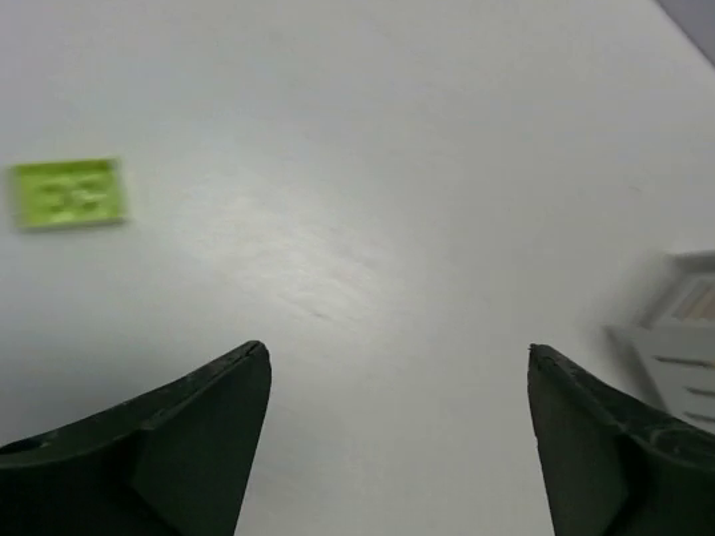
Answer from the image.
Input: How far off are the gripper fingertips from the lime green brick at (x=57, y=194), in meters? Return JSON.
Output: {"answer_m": 0.220}
